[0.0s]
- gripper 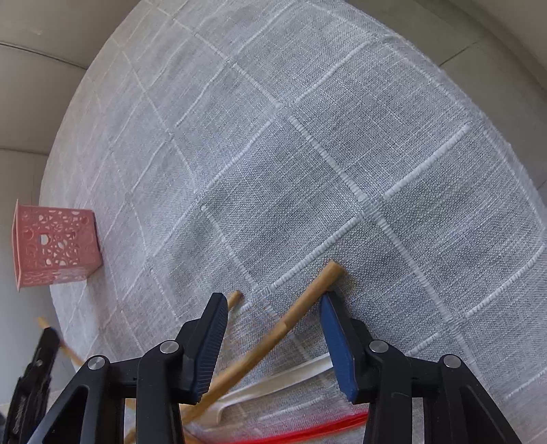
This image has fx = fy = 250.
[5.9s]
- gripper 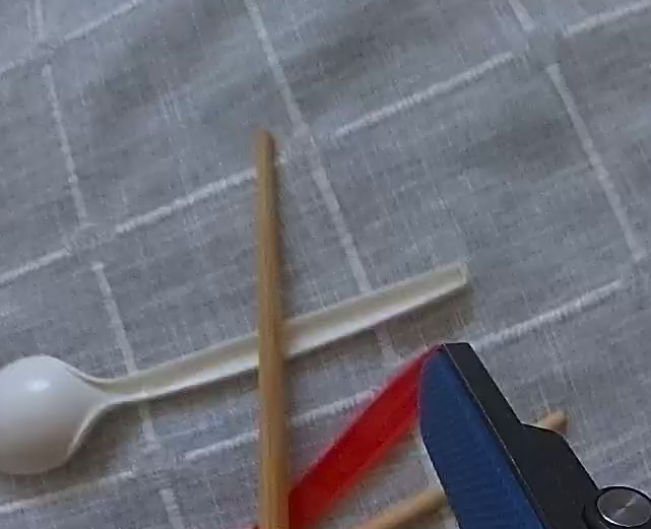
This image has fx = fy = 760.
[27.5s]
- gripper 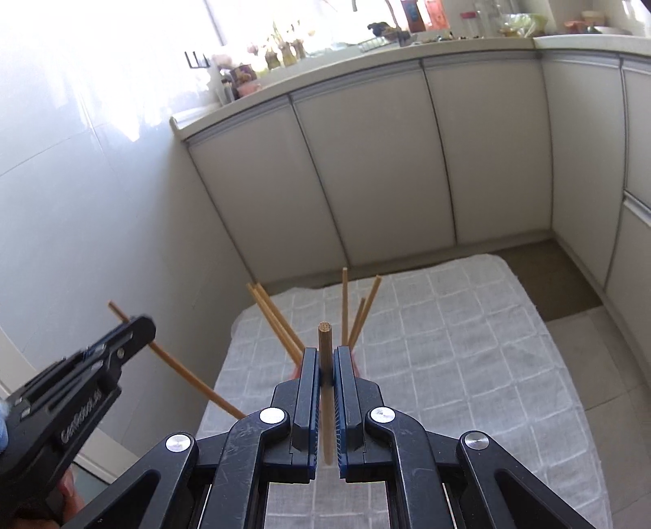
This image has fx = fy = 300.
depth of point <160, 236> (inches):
28.9
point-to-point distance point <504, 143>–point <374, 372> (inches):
31.2
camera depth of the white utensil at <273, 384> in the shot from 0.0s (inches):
5.2
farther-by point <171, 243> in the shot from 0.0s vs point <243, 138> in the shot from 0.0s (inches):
1.0
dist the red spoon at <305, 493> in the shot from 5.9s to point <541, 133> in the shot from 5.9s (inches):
4.5
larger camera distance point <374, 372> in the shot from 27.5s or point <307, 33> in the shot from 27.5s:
point <307, 33> in the shot from 27.5s
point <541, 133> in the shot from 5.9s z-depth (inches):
7.9
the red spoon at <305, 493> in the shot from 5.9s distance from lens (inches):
7.7
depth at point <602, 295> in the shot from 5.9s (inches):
7.6
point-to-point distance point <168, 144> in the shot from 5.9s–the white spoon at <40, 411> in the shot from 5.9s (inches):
3.4
